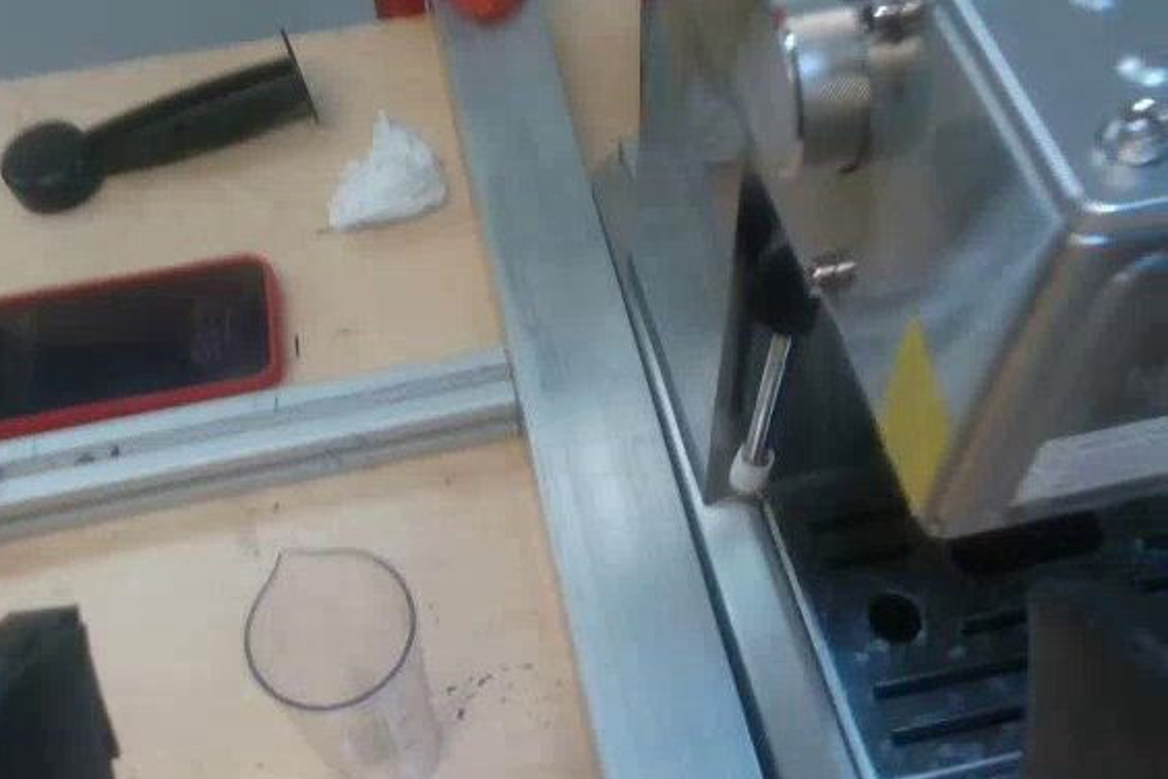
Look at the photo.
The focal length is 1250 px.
0.03 metres of clearance, enough for the crumpled white tissue? Answer yes or no.
no
Give me the depth of the desk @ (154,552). Report lengths in m. Roughly is fine.
~0.53 metres
The espresso machine or the phone: which one is nearer the camera?
the espresso machine
How far is the metal rail @ (568,386) located from the phone @ (112,344) in m? Roughly is fine.
~0.21 metres
